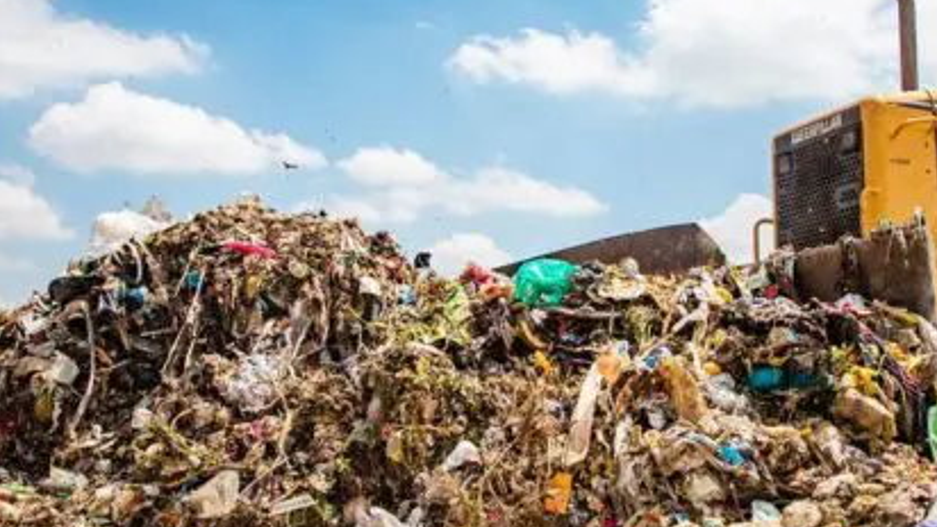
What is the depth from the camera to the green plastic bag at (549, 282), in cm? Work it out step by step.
Opposite edges: (512, 276), (576, 276)
True size across the line of sight ≈ 28.5 cm
Size in pixels = 576 - 512 = 64 px
Focal length ≈ 1090 px
Depth = focal length × true size / size in pixels = 1090 × 28.5 / 64 = 485.4 cm
